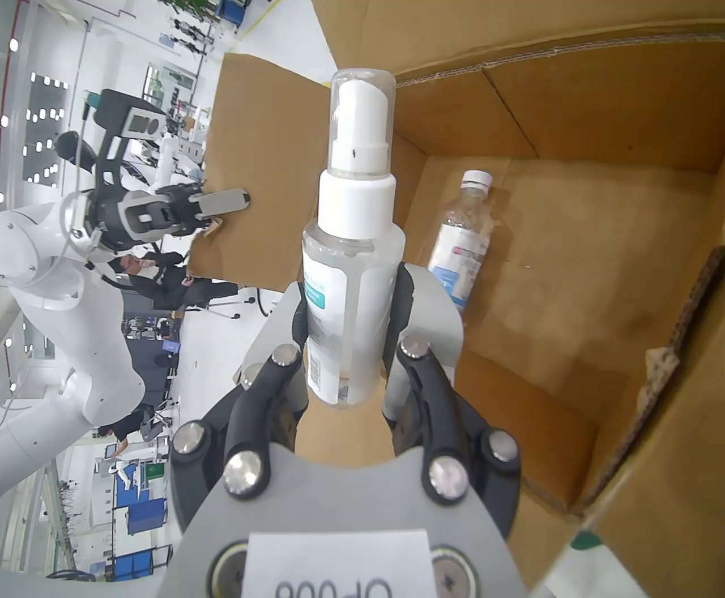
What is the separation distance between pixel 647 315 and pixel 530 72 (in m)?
0.213

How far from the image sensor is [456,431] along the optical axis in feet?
0.213

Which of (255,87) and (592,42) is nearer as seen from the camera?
(592,42)

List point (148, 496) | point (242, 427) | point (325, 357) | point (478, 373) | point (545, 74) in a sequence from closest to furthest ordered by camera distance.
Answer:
point (242, 427)
point (325, 357)
point (545, 74)
point (478, 373)
point (148, 496)

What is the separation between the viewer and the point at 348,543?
4.6cm

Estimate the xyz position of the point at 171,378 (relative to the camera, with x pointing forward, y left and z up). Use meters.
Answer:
(4.345, 3.020, -1.495)

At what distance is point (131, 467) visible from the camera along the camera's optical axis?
13.717 ft

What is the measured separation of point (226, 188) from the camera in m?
0.264

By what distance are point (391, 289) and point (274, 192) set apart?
0.734 feet

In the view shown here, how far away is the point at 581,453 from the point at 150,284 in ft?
8.281

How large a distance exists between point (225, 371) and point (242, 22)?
5.532 metres

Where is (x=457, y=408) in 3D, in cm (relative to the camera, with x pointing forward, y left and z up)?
(7.0, -2.7, -3.2)

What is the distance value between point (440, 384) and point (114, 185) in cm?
35.5

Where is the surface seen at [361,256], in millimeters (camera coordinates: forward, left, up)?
(92, -2, 11)

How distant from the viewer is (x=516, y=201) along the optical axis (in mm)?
301

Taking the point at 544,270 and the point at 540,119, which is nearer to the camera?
the point at 540,119

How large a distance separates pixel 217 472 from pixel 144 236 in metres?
0.286

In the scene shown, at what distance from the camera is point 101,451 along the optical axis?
442.9 cm

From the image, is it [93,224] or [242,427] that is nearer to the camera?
[242,427]

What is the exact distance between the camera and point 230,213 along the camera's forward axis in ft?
0.903

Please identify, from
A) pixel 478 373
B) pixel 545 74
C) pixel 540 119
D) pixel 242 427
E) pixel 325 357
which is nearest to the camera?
pixel 242 427

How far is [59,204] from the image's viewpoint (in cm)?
25.1

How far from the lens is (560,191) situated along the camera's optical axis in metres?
0.267
